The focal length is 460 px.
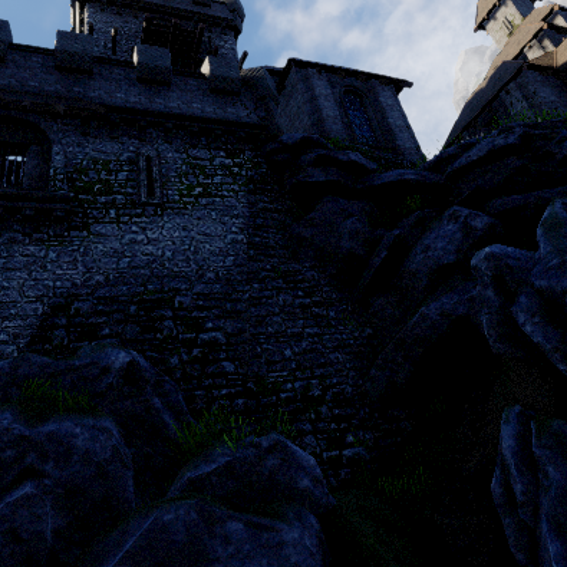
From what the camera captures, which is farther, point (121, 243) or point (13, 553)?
point (121, 243)

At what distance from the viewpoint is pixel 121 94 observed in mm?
17071

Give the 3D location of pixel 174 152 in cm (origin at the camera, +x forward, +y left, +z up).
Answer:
(1721, 422, 509)

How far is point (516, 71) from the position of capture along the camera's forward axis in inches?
939

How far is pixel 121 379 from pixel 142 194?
754cm

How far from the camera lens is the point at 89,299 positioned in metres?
13.4

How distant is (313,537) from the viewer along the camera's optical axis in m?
7.90

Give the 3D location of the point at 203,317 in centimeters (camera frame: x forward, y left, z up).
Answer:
(1413, 247, -99)

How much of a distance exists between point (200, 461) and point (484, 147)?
14.2m

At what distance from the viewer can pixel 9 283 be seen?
1298 cm

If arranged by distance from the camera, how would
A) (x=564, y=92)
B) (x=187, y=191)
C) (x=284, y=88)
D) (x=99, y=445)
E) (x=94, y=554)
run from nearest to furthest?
(x=94, y=554), (x=99, y=445), (x=187, y=191), (x=284, y=88), (x=564, y=92)

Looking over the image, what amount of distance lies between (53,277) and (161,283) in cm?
314

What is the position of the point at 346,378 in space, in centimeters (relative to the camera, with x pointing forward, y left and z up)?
(1446, -192, -282)

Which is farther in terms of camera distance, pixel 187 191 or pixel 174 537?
pixel 187 191

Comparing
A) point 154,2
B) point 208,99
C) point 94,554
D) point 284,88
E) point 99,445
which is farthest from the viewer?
point 154,2

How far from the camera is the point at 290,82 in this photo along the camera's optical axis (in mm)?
22697

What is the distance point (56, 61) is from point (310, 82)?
11.5 m

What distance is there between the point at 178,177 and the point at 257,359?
7.50 m

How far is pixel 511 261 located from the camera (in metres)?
10.7

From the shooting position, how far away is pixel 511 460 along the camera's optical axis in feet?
28.1

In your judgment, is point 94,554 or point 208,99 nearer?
point 94,554

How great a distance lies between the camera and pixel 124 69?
1771 cm

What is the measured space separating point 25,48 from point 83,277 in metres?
9.97
